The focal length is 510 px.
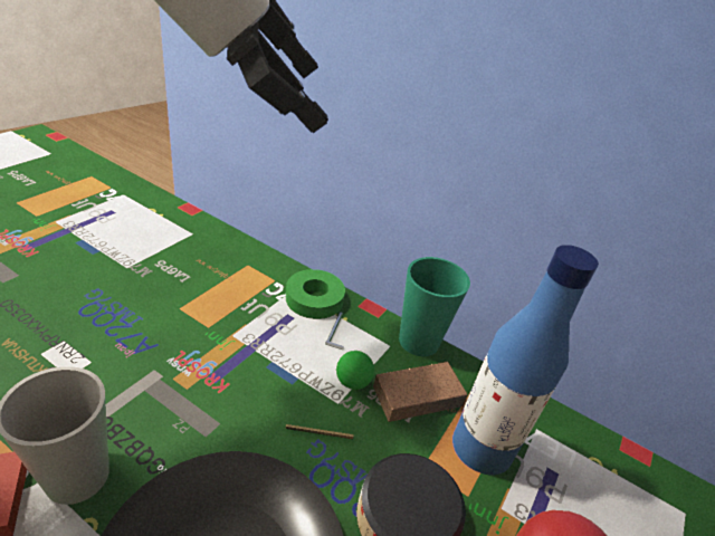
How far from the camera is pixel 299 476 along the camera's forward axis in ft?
1.420

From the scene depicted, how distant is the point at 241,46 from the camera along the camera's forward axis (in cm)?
31.1

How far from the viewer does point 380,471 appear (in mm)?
425

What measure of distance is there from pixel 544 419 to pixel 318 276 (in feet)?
1.000

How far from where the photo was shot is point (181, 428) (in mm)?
470

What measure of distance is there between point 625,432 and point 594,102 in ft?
1.800

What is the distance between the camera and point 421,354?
58.2cm

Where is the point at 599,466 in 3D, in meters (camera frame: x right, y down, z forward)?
(0.236, 0.194, 0.502)

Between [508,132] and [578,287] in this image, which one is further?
[508,132]

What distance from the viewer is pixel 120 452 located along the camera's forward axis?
443 millimetres

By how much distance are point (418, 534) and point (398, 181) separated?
60.8cm

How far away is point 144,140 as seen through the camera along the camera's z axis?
2.537 meters

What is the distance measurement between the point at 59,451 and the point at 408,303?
0.337 meters

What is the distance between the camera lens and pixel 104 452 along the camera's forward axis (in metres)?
0.399

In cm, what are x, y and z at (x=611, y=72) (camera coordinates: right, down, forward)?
(31.6, -24.4, 63.8)

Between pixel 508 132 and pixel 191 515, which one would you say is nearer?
pixel 191 515

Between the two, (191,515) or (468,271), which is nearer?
(191,515)
